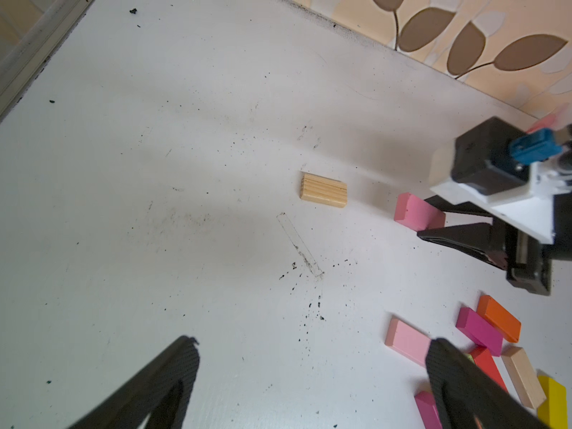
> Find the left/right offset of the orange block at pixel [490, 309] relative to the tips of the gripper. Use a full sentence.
The side-to-side move that centers the gripper on the orange block at pixel [490, 309] is 24.1 centimeters right.
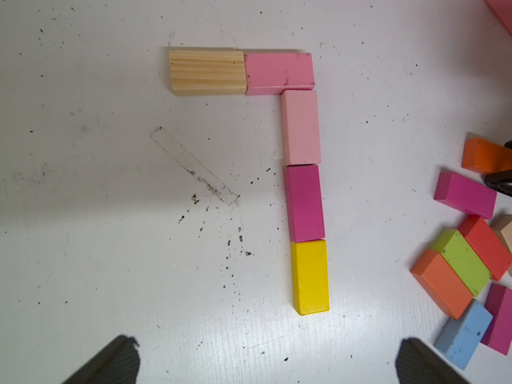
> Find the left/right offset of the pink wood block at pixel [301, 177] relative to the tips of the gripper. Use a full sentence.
The side-to-side move that centers the gripper on the pink wood block at pixel [301, 177] is 2.8 centimeters right.
